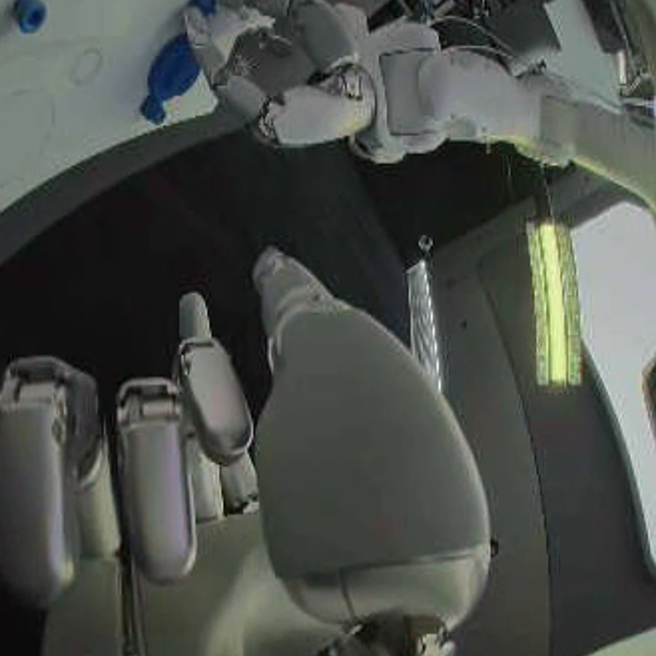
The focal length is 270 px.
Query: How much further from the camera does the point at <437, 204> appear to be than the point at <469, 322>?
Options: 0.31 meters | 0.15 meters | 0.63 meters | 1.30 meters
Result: 0.63 meters
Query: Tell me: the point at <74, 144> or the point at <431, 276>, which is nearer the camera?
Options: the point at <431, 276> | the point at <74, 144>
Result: the point at <74, 144>
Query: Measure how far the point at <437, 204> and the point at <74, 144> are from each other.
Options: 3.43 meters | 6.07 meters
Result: 3.43 meters
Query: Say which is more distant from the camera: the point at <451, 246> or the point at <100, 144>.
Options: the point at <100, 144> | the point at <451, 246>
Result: the point at <451, 246>
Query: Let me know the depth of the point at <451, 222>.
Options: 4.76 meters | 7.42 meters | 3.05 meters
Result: 3.05 meters
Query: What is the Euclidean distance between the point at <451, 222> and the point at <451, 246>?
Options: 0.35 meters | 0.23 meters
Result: 0.23 meters
